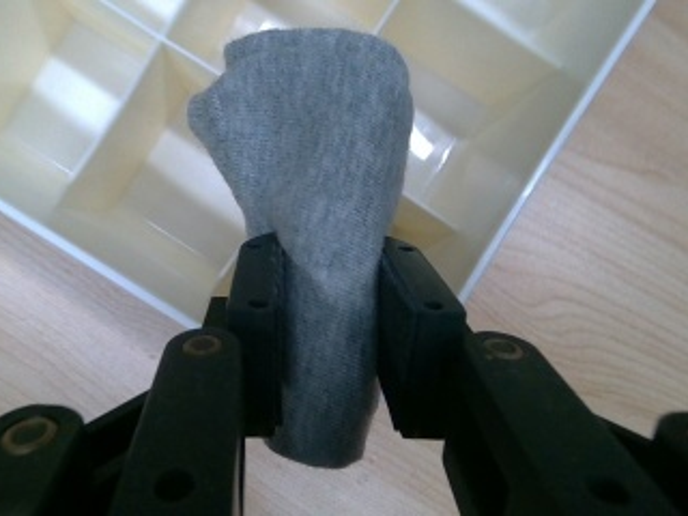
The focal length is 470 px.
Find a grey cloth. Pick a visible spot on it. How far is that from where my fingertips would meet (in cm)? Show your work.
Where the fingertips would meet: at (324, 285), depth ≈ 11.2 cm
Grey cloth: at (302, 115), depth ≈ 8.8 cm
Forward = object depth - fingertip depth = 8.8 - 11.2 = -2.4 cm
Right of the fingertips ≈ -0.6 cm
Down from the fingertips ≈ -3.4 cm
Straight-line distance = √(forward² + right² + down²) = √((-2.4)² + (-0.6)² + (-3.4)²) = 4.2 cm
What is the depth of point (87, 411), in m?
0.200
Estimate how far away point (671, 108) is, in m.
0.207
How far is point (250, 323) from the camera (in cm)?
7.4
